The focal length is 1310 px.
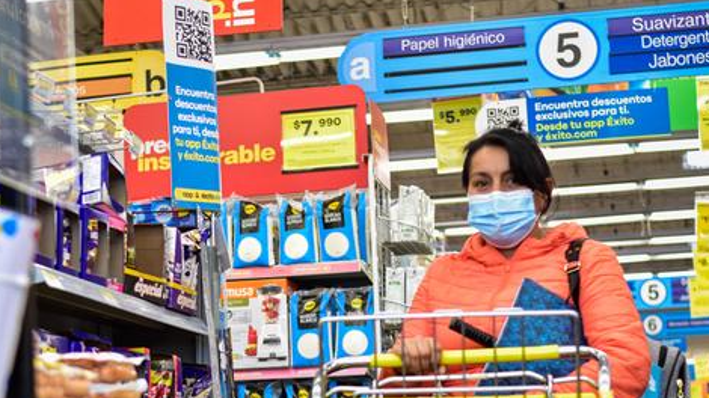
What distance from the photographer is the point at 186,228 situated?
225 inches

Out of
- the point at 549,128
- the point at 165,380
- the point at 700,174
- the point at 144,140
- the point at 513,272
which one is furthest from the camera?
the point at 700,174

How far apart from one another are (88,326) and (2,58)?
3666 mm

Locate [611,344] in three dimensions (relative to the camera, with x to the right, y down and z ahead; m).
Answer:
(0.57, 0.32, 2.95)

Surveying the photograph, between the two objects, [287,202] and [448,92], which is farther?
[448,92]

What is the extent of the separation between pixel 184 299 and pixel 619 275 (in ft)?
8.97

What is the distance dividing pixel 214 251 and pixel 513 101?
6.10m

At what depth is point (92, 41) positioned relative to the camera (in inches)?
630

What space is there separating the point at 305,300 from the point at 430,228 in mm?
1673

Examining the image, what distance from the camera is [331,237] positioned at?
792cm

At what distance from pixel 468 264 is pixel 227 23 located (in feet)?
15.4

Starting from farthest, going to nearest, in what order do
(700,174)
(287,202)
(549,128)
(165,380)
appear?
(700,174) > (549,128) > (287,202) > (165,380)

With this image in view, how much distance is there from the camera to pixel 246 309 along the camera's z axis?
7932mm

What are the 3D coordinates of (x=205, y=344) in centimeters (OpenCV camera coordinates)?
(-66, 65, 579)

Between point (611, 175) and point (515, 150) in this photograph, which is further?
point (611, 175)

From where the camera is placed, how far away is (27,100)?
1884 mm

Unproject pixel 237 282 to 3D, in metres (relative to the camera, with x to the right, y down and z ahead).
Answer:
(-0.72, 0.51, 8.01)

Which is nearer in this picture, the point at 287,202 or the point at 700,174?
the point at 287,202

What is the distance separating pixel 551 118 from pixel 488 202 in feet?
27.6

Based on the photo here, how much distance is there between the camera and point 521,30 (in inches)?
387

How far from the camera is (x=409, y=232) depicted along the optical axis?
8.66m

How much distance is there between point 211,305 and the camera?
5738 millimetres

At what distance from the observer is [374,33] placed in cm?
982
